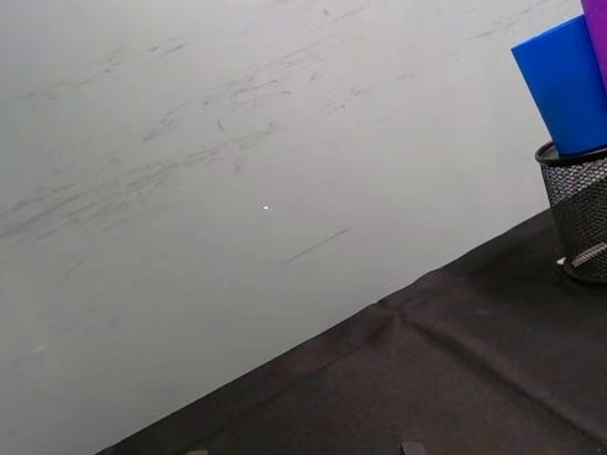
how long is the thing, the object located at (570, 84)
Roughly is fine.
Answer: 82 mm
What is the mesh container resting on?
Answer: The dark cloth
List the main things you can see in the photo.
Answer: Mesh holder, blue and purple items, dark cloth, scuffed wall
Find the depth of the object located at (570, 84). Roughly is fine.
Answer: 297 mm
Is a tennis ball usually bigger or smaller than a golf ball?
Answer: A tennis ball is usually bigger than a golf ball.
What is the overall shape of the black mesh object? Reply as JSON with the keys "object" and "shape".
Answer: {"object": "black mesh object", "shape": "round, open-topped container"}
